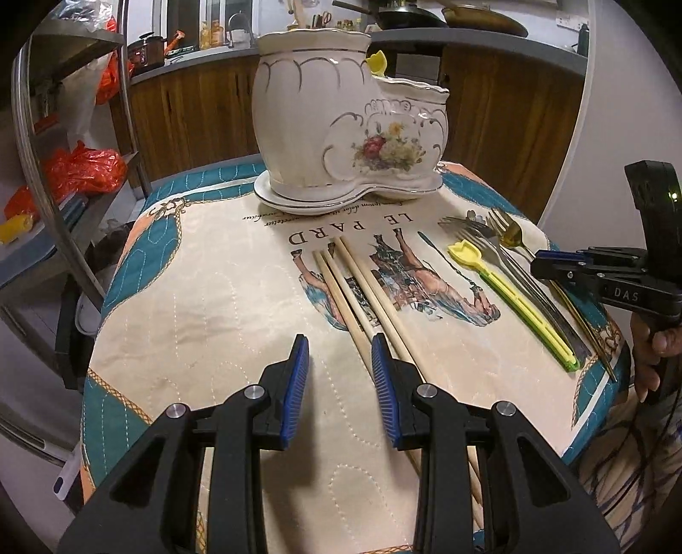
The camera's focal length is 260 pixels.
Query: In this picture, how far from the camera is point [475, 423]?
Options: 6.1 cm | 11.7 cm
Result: 6.1 cm
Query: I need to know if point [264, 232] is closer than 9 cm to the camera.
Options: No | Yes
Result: No
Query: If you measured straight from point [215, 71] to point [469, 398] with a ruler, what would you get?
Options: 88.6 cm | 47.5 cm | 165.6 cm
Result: 165.6 cm
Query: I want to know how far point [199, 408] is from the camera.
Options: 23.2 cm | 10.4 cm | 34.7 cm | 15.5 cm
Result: 10.4 cm
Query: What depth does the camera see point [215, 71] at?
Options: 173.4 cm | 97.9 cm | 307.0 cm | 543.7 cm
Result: 97.9 cm
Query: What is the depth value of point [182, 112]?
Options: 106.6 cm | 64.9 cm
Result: 106.6 cm
